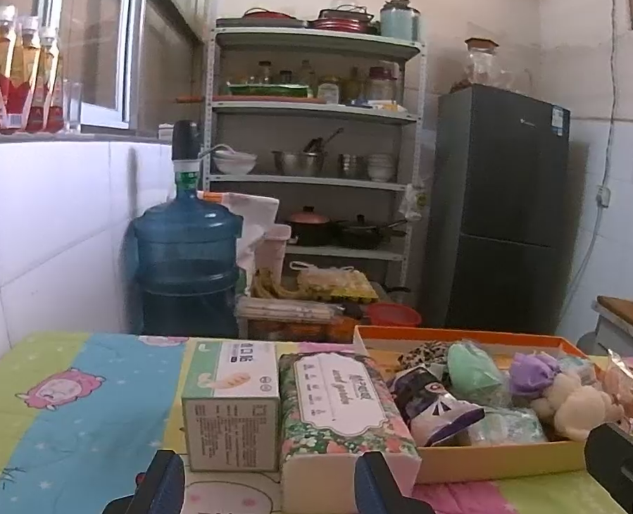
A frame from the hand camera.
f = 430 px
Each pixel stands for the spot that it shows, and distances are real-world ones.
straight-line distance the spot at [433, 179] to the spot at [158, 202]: 1.6 metres
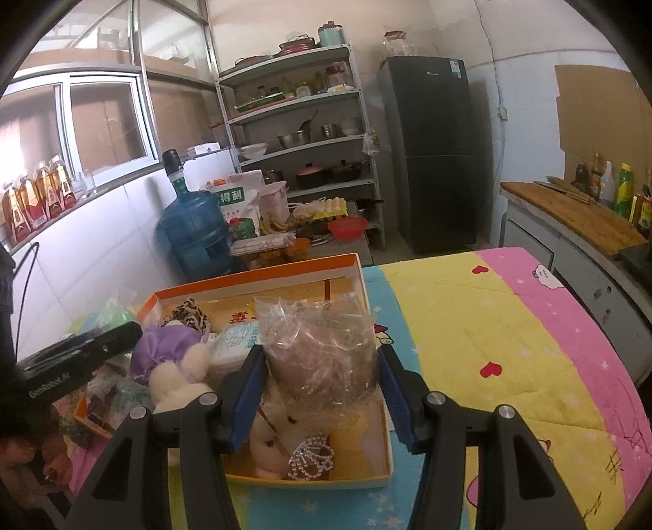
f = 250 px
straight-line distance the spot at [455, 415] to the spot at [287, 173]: 2.1 metres
